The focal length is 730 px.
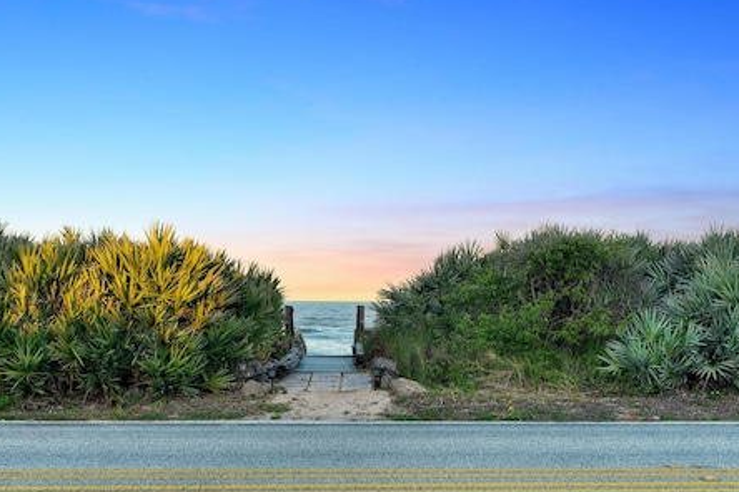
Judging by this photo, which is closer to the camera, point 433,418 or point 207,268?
point 433,418

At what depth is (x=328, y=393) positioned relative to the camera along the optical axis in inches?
485

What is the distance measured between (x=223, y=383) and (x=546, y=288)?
729cm

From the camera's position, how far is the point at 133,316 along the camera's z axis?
1191cm

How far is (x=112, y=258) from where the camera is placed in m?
12.3

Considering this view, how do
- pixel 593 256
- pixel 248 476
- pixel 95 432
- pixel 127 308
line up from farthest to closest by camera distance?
pixel 593 256 > pixel 127 308 > pixel 95 432 > pixel 248 476

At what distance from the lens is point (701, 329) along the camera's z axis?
1321 cm

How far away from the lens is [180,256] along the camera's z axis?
13.1 meters

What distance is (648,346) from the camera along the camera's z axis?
510 inches

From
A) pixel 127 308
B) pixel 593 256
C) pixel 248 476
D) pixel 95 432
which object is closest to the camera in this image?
pixel 248 476

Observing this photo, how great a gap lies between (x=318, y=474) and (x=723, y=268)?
10286mm

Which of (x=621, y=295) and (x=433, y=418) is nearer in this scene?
(x=433, y=418)

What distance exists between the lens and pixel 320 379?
13.8 m

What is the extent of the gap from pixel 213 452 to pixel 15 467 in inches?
81.7

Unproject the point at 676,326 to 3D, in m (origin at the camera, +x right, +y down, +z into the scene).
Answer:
(5.50, 1.47, 13.36)

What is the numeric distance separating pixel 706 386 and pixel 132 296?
9.86 m

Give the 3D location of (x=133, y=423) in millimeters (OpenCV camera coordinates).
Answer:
(-3346, 2519, 10033)

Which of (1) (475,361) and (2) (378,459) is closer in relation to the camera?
(2) (378,459)

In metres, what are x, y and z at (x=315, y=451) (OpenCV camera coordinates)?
(-0.63, 2.37, 8.24)

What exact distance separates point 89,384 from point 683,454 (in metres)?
8.46

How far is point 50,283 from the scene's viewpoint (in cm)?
1235

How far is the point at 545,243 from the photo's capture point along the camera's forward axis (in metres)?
15.8

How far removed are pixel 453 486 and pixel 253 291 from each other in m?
8.12
